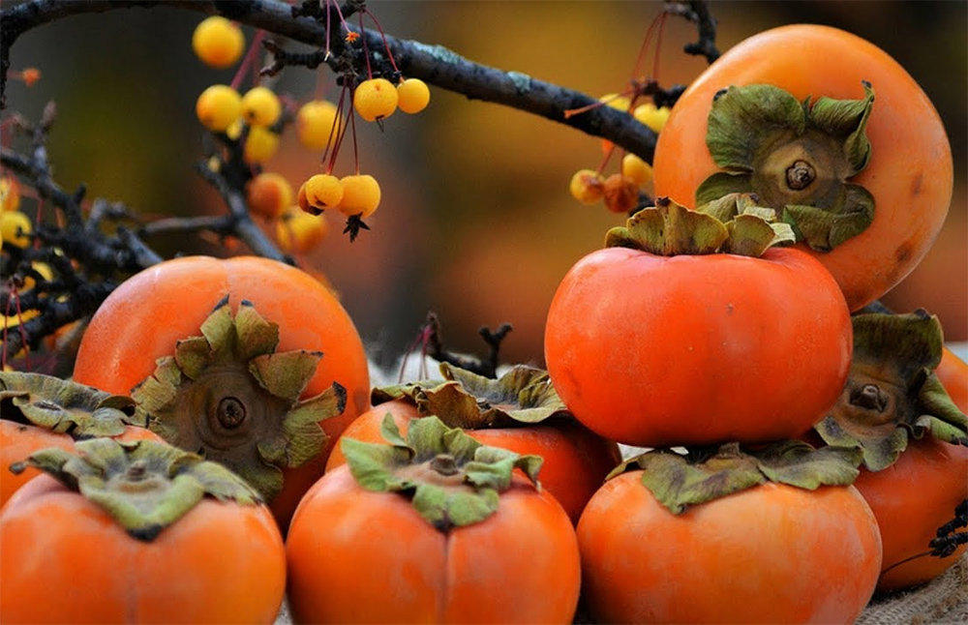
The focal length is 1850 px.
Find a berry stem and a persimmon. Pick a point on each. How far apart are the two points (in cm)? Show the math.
Berry stem: pixel (383, 38), depth ≈ 54.1 cm
Persimmon: pixel (819, 149), depth ≈ 50.4 cm
Gap across the image ≈ 12.6 cm
Depth gap = 54.1 - 50.4 = 3.7 cm
Distance = √(gap across the image² + depth gap²) = √(12.6² + 3.7²) = 13.1 cm
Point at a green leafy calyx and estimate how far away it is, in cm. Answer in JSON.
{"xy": [740, 471], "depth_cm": 42.9}
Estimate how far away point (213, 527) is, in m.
0.390
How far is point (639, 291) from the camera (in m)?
0.441
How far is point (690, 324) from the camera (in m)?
0.436
